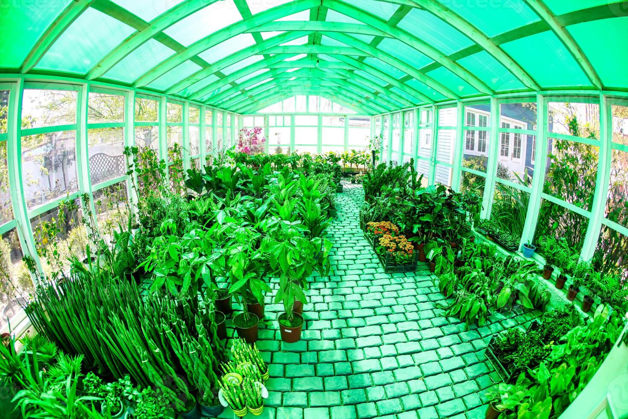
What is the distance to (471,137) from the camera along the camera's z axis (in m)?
7.16

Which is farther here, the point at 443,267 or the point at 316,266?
the point at 443,267

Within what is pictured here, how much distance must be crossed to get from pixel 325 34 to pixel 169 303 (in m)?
5.72

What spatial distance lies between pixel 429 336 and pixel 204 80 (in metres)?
7.06

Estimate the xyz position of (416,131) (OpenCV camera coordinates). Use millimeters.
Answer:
(3341, -2550, 10227)

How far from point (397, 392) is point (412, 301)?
1.59m

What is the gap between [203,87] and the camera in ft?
26.3

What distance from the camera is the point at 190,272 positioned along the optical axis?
8.82 ft

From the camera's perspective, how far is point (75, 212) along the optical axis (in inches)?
179

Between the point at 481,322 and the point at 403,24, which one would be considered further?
the point at 403,24

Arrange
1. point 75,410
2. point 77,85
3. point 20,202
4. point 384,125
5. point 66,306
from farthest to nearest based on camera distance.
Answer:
point 384,125
point 77,85
point 20,202
point 66,306
point 75,410

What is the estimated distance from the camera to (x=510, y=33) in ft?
11.8

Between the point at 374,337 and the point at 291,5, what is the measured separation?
4673 mm

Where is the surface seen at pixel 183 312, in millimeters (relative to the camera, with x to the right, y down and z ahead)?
(-1281, 1016, 3096)

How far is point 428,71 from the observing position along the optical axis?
6.05 m

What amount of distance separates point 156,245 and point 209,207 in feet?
7.36

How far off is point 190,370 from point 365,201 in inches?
300

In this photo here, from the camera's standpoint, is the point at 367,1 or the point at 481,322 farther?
the point at 367,1

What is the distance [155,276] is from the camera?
160 inches

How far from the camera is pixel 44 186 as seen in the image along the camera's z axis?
12.8ft

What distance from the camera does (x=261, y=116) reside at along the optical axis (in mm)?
15797

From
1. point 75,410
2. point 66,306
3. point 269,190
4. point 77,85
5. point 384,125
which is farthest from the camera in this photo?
point 384,125

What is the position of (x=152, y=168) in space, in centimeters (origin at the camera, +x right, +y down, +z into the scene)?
(-323, -82, 629)
